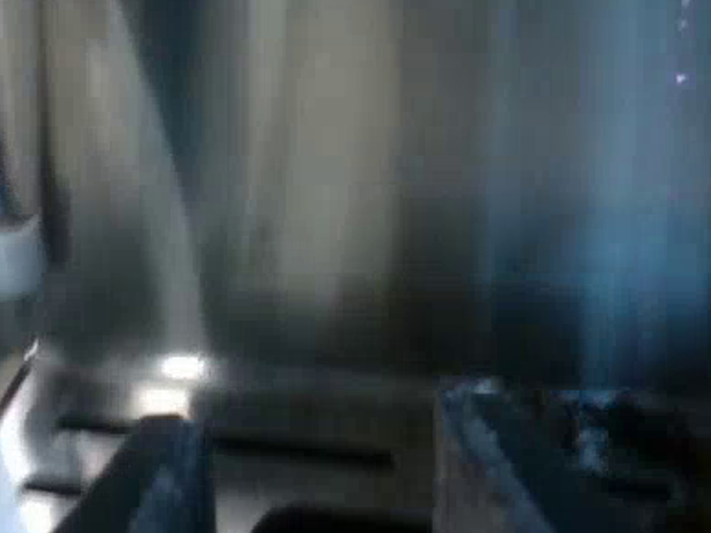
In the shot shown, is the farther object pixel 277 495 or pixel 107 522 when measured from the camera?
pixel 277 495

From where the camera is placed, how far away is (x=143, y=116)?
20.4cm

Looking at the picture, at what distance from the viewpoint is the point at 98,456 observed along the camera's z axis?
212mm

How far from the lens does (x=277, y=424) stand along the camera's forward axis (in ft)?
0.715

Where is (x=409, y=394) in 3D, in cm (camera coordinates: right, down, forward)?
(1.1, 2.5, 22.4)

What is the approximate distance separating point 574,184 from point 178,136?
0.236 feet

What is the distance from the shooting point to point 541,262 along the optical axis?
0.679 feet

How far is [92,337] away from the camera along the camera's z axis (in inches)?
9.17

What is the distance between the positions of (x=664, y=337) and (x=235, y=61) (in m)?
0.094

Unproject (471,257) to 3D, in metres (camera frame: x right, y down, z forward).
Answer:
(0.022, -0.002, 0.209)

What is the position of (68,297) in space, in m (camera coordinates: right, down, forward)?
(-0.059, 0.006, 0.228)

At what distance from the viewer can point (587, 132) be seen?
0.192 m

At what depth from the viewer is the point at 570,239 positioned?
0.203 meters

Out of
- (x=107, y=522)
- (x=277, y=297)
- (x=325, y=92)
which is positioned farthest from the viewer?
(x=277, y=297)

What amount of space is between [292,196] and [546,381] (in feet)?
0.204

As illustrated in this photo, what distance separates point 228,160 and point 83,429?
2.39 inches

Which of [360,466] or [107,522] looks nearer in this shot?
[107,522]

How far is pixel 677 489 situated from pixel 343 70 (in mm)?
94

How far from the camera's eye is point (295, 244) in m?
0.214

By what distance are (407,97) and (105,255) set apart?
7.1 cm

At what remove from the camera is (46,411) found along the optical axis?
8.75 inches

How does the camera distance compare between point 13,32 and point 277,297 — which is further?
point 277,297

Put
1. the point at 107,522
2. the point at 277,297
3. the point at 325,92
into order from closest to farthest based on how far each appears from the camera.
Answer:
the point at 107,522 < the point at 325,92 < the point at 277,297
